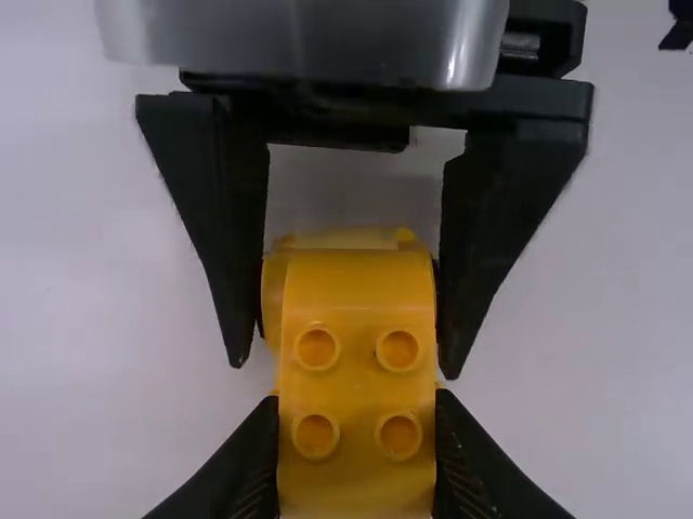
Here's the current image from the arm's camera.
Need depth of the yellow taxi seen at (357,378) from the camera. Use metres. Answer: 0.084 m
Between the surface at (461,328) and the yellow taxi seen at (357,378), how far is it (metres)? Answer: 0.047 m
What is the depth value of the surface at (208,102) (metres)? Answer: 0.095 m
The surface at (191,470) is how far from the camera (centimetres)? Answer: 14.4 cm
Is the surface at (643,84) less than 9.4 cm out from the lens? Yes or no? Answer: no
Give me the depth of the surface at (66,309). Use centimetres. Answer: 16.0 cm
